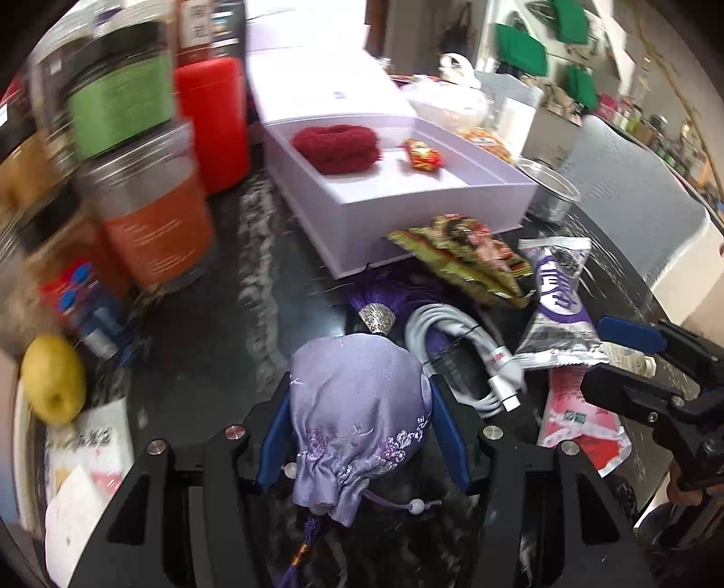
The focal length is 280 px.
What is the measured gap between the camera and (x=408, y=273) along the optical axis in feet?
0.663

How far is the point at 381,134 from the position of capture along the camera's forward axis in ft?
1.120

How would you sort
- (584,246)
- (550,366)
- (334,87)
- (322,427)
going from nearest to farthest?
(322,427), (550,366), (584,246), (334,87)

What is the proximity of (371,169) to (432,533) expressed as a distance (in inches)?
13.64

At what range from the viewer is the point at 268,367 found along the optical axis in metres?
0.147

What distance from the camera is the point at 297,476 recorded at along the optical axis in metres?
0.081

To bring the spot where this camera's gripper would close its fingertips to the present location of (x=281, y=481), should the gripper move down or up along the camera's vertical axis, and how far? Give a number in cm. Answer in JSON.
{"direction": "down", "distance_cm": 4.9}

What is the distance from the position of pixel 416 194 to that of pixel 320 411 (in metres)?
0.144

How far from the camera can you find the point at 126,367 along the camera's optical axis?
131 mm

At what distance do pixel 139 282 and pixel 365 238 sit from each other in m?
0.169

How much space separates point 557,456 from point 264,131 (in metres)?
0.375

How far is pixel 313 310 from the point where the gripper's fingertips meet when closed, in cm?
6.2

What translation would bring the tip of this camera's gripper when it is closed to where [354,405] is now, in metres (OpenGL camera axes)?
(-0.002, 0.001, 0.041)

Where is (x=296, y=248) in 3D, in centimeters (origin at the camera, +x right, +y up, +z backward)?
(-5.0, 4.5, -21.0)

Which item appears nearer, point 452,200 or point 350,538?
point 350,538

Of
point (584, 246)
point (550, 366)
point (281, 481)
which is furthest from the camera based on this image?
point (584, 246)

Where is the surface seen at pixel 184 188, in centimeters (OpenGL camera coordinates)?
(-11.1, 7.5, -13.9)

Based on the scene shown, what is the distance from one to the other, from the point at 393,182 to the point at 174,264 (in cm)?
23.8

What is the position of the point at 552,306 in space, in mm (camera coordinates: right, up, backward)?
(121, 0, -145)

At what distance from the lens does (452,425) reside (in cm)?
8.2

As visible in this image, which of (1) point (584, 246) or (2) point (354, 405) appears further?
(1) point (584, 246)

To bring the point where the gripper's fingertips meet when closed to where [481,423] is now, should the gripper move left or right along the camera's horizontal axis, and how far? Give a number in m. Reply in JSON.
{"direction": "right", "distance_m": 0.041}

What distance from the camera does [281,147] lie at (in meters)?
0.232

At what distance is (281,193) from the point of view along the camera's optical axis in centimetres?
26.4

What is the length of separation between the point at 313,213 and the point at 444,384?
0.154m

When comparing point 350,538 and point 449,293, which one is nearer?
point 350,538

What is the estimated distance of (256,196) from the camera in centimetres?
26.0
